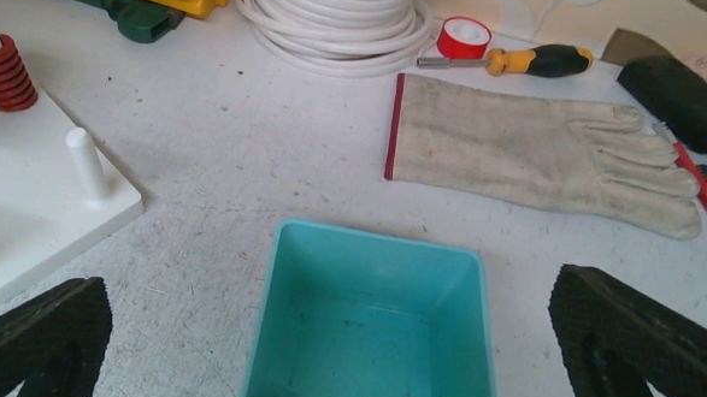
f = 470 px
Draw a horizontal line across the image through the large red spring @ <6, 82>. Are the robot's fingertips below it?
yes

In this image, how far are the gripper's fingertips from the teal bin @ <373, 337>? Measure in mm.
around 200 mm

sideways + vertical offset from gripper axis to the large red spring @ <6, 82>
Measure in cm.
22.5 cm left, 4.2 cm down

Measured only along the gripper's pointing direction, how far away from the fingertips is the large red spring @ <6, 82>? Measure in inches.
around 9.2 in

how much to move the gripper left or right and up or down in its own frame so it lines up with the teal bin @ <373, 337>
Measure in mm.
30 mm right, 157 mm down

